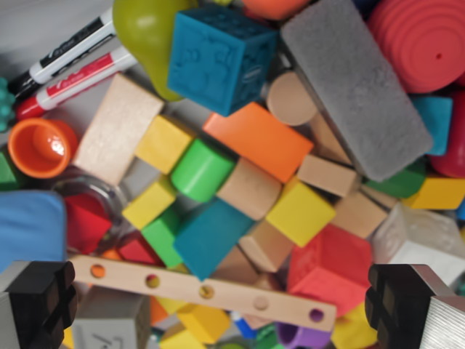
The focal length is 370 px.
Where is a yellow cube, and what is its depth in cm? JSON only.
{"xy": [301, 212], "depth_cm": 31.9}
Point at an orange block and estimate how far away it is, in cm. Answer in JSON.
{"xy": [252, 132], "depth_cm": 31.9}
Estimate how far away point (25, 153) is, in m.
0.324
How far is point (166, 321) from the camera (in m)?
0.398
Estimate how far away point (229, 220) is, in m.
0.346
